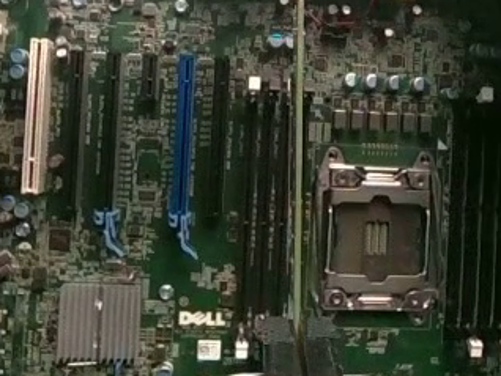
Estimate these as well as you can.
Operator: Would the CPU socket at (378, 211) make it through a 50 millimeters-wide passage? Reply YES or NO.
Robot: NO
